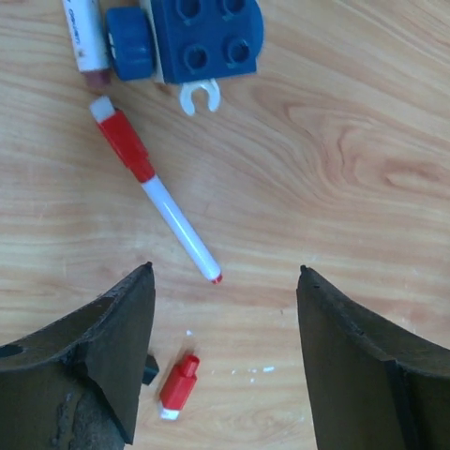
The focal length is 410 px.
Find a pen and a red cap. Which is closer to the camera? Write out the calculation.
Pen: pixel (116, 128), depth ≈ 17.3 cm
Red cap: pixel (180, 383), depth ≈ 23.6 cm
Comparison: 17.3 < 23.6
Closer: pen
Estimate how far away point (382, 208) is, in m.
0.26
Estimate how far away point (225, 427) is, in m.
0.28
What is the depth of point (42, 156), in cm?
17.6
